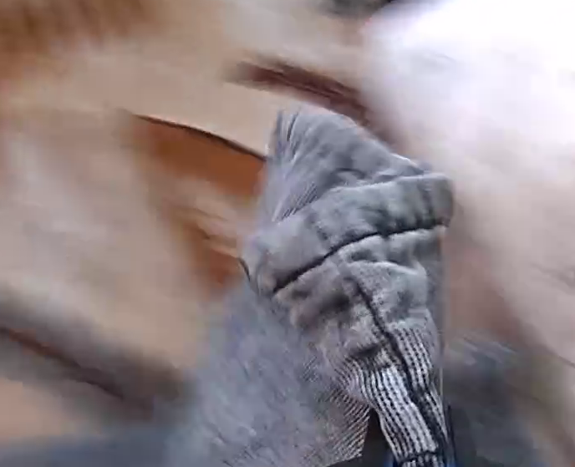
3D dist point <230, 103> to the pants at <358, 249>: 0.166 m.
the pants at <358, 249> range from camera: 0.125 m.
point <230, 103> observed depth: 0.266 m.
point <151, 275> distance from viewpoint: 0.194 m.
farther object (point <74, 373> | point <181, 67>): Point <181, 67>.
sensor-to-point <3, 388> distance: 0.144 m.
depth to point <114, 352>: 0.169 m.
point <160, 398> camera distance: 0.171 m.
